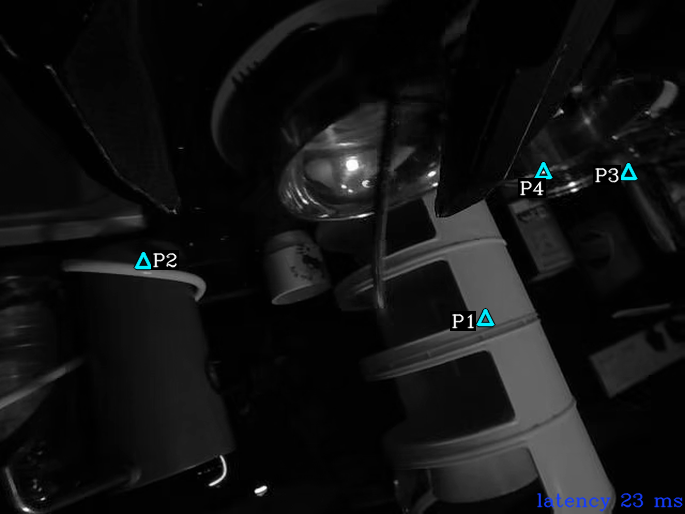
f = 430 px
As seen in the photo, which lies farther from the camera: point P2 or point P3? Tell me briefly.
Probably point P3.
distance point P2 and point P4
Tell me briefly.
Straight line: 41.9 cm.
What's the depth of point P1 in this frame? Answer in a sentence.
Point P1 sits about 46.6 cm away.
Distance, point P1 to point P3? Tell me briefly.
42.1 cm
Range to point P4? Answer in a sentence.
That's 43.7 cm.
